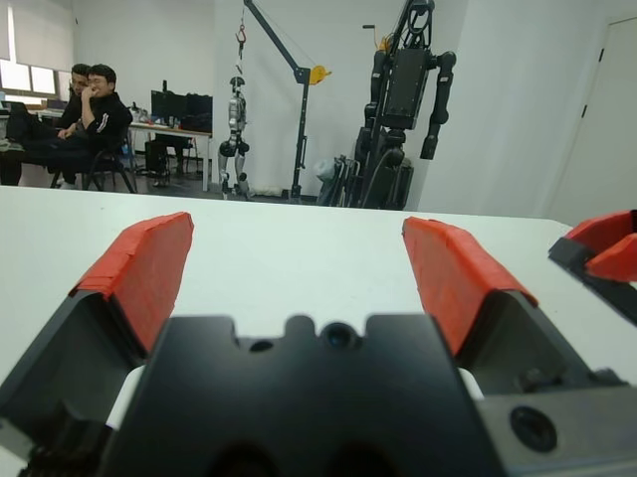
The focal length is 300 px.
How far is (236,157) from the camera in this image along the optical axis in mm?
3487

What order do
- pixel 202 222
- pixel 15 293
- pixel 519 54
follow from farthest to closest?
1. pixel 519 54
2. pixel 202 222
3. pixel 15 293

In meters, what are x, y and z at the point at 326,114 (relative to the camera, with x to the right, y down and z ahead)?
(0.322, -1.590, 3.518)

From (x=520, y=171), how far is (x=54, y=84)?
589.6cm

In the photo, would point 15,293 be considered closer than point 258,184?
Yes

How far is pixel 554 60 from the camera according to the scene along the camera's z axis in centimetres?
278.3

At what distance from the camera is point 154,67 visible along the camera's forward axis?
156.22 inches

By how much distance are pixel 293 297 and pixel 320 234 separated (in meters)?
0.247

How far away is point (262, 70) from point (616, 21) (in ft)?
11.186

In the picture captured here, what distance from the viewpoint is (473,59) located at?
110.78 inches

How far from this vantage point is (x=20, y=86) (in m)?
3.672

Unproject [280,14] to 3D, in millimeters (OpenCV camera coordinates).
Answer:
(-205, -2492, 3148)

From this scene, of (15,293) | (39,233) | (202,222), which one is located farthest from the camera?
(202,222)

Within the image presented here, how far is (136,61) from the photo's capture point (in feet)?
12.946

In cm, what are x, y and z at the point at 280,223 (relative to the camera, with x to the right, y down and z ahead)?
(-3.7, -5.2, 57.6)

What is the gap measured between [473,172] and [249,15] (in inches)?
113.76

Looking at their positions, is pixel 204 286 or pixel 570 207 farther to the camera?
pixel 570 207

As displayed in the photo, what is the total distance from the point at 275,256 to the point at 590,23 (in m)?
4.166

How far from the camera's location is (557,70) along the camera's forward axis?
2815 millimetres

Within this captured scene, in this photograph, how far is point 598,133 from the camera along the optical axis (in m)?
2.723

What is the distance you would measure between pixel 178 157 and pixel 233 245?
4.425 m

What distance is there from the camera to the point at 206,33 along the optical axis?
3.818 metres
